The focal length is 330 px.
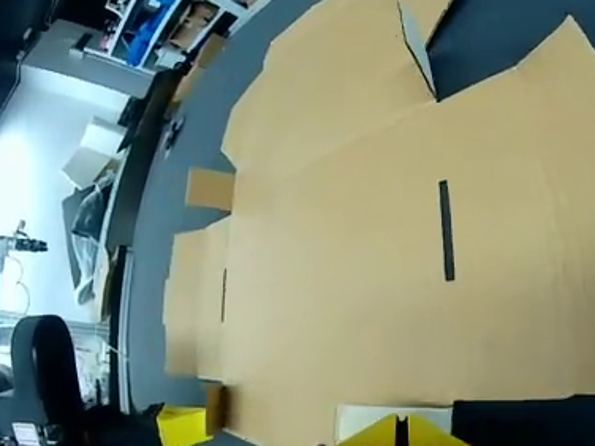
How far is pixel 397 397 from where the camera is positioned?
11.7 centimetres

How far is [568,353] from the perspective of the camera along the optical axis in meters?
0.07

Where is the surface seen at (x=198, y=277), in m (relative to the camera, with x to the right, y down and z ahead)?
(-0.094, 0.046, 0.301)

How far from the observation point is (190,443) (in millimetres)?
179

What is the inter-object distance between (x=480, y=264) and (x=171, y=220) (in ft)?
1.46

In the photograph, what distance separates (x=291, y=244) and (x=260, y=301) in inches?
1.78

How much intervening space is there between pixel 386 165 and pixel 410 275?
0.198 ft

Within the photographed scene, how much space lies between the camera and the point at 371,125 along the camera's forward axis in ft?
0.60

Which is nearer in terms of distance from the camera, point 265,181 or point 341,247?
point 341,247

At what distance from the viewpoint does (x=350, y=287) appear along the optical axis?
0.16 m

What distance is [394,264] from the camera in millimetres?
139

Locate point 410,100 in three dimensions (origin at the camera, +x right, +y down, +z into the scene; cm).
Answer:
(5.6, -6.8, 16.4)

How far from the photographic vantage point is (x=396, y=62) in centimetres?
18.4

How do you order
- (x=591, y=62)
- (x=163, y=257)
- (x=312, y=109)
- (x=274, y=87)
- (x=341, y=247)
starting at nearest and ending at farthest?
(x=591, y=62) → (x=341, y=247) → (x=312, y=109) → (x=274, y=87) → (x=163, y=257)

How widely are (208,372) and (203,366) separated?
0.01 meters

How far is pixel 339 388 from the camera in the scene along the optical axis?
5.61 inches

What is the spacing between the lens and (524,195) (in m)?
0.10

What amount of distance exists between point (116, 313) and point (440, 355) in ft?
4.45

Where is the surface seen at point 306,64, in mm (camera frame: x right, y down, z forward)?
(-1, -144, 280)

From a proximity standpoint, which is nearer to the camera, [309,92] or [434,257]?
[434,257]

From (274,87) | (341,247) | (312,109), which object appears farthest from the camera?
(274,87)

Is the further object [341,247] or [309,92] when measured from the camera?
[309,92]

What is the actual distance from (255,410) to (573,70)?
0.836 feet
